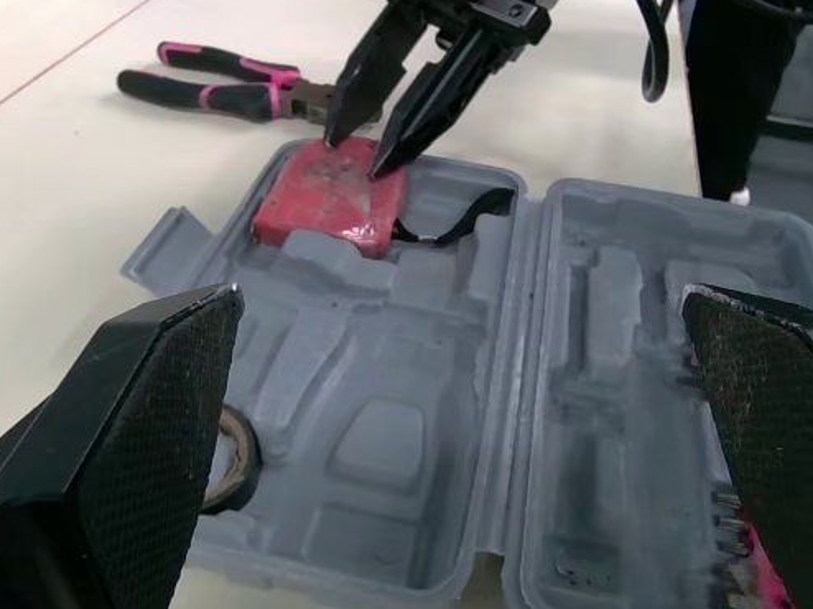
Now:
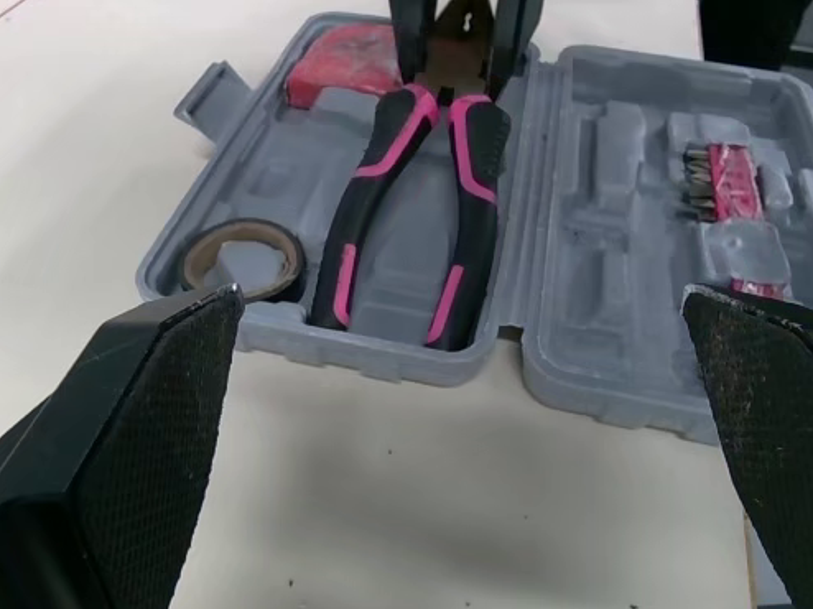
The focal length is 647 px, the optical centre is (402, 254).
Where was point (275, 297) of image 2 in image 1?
[219, 505]
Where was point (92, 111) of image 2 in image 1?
[43, 249]
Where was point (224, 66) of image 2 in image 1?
[182, 212]
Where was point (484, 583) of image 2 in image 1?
out of view
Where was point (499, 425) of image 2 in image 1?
out of view
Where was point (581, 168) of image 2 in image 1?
[571, 330]
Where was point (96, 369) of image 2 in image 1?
on the gripper
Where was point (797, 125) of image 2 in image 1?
[804, 273]
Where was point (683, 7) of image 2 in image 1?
[677, 124]
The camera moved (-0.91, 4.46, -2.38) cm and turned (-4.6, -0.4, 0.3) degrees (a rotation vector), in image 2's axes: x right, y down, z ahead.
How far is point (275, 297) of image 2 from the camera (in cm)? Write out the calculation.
In image 1: (219, 505)
Lens distortion: small
Without the rotation = (219, 505) rotated by (4.6, 0.4, -0.3) degrees = (230, 447)
Disparity in y = 447 - 297 = 150 px
Pixels from centre = 447 - 254 = 193 px
Depth = (focal length * move down - pixels from centre * move ahead) / disparity = (647 * 4.46 - 193 * (-2.38)) / 150 = (2885.62 - (-459.34)) / 150 = 3344.96 / 150 = 22.3 cm
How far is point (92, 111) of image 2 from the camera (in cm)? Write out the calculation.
In image 1: (43, 249)
Lens distortion: small
Without the rotation = (43, 249) rotated by (4.6, 0.4, -0.3) degrees = (47, 199)
Disparity in y = 199 - 111 = 88 px
Pixels from centre = 199 - 254 = -55 px
Depth = (focal length * move down - pixels from centre * move ahead) / disparity = (647 * 4.46 - (-55) * (-2.38)) / 88 = (2885.62 - 130.9) / 88 = 2754.72 / 88 = 31.3 cm
